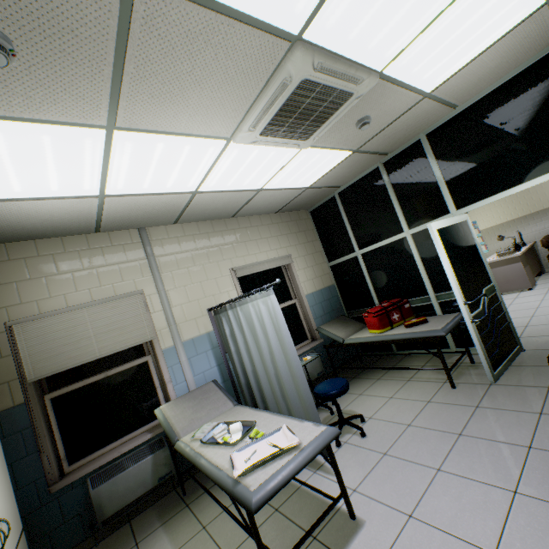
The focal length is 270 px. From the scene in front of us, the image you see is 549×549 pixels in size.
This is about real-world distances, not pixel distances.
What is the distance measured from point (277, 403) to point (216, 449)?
3.00 feet

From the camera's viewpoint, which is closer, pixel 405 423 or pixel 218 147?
pixel 218 147

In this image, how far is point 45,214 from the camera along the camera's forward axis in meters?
2.72

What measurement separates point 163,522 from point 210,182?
3.64 metres

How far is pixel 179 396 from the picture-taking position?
3.38m

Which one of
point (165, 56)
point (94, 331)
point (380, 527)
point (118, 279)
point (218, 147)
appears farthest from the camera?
point (118, 279)

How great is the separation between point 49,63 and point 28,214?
1.76 meters

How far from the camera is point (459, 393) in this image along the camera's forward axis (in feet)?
10.5

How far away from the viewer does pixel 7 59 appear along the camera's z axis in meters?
1.27

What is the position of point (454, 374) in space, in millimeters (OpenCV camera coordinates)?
(2399, 1334, 3664)

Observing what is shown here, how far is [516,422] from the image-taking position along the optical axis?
2.45m

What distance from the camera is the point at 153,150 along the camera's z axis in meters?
2.35

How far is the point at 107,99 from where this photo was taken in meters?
1.74

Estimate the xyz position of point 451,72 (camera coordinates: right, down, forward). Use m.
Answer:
(1.77, -2.02, 2.74)

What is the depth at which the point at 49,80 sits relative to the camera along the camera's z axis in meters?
1.50

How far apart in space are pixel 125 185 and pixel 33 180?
697 mm

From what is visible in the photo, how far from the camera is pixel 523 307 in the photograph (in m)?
5.23

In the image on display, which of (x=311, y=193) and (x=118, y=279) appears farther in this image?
(x=311, y=193)

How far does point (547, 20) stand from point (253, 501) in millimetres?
4491

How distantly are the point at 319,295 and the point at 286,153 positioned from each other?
303 centimetres

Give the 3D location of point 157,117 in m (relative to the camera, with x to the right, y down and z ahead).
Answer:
(-0.86, -1.15, 2.01)

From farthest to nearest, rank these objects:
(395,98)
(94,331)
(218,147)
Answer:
1. (94,331)
2. (395,98)
3. (218,147)
